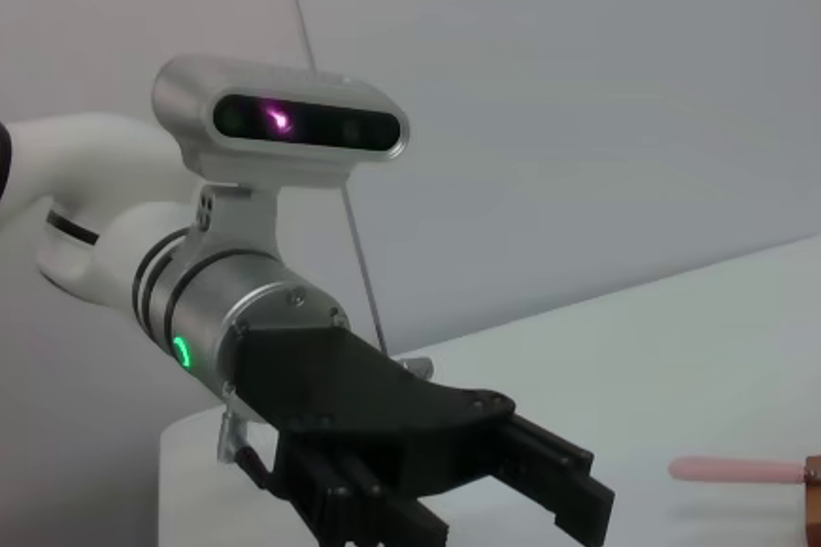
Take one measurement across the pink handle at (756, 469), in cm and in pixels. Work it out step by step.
Real size ≈ 5.9 cm
Edge pixels: (669, 468), (804, 471)
Size in pixels = √((804 - 669)² + (471 - 468)²) = 135 px
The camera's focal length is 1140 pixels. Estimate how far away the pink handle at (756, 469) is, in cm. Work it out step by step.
Distance = focal length · real size / size in pixels = 1140 · 5.9 / 135 = 49.8 cm
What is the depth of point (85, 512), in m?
0.81
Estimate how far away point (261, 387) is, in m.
0.40
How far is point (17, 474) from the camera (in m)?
0.79
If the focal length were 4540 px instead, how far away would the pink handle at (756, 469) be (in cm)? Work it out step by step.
Distance = focal length · real size / size in pixels = 4540 · 5.9 / 135 = 198.4 cm
